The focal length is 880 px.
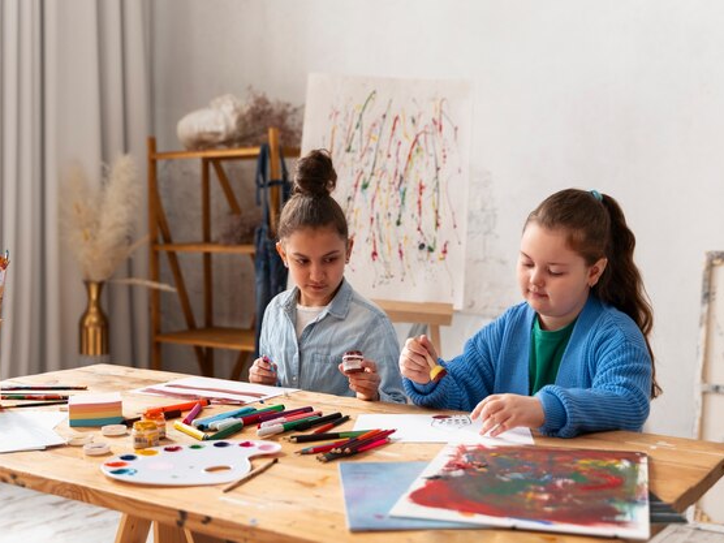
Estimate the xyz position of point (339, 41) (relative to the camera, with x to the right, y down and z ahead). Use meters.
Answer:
(-0.09, -0.95, 3.63)

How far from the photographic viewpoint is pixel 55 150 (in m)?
3.59

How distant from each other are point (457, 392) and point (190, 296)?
8.77 ft

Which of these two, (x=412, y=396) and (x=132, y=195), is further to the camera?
(x=132, y=195)

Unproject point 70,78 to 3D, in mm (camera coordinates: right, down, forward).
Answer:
(-1231, -815, 3727)

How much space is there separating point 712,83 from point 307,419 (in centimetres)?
204

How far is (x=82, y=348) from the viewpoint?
3595 mm

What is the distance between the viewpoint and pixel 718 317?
9.20ft

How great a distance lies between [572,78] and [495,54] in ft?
1.03

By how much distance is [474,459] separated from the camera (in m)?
1.22

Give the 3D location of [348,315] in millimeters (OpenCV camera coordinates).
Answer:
(-32, 102, 2033)

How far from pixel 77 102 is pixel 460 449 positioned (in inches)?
118

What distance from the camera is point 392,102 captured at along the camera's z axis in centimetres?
323

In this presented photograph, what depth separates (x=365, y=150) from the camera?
128 inches

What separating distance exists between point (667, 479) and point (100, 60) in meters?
3.37

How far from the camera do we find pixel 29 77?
3455mm

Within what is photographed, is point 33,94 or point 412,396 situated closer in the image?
point 412,396

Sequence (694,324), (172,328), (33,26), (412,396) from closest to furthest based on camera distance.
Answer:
1. (412,396)
2. (694,324)
3. (33,26)
4. (172,328)

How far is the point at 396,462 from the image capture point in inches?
47.9

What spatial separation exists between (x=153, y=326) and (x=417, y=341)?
98.4 inches

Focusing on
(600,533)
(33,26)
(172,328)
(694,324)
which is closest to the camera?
(600,533)

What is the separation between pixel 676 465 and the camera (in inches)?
49.0
